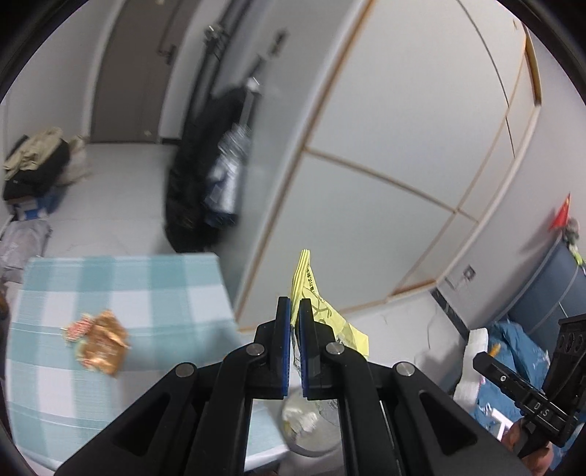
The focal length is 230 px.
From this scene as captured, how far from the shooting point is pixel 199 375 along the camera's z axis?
0.230 feet

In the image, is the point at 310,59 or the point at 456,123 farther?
the point at 456,123

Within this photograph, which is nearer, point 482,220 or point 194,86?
point 194,86

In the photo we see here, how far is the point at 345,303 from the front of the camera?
837 mm

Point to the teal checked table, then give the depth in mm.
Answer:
(154,293), 317 mm

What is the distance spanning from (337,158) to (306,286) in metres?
0.288

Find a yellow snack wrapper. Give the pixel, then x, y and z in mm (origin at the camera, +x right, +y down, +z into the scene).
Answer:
[311,293], at (12, 27, 139)

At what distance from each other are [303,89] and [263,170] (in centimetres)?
16.5

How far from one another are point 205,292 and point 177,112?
87.67 inches

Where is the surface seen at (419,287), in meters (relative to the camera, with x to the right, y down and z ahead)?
(0.809, 0.241, 1.260)

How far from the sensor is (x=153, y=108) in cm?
157.5

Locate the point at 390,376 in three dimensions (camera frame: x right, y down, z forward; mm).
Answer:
(37, 47, 69)

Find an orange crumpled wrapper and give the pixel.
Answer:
(101, 342)

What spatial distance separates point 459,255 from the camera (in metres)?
1.262

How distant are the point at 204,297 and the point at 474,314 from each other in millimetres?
1693

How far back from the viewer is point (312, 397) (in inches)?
2.71

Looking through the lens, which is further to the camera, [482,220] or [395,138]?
[482,220]

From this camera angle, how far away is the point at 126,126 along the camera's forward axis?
155.3 cm

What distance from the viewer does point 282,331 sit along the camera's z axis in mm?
95

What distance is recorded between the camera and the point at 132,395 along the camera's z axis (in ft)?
0.619
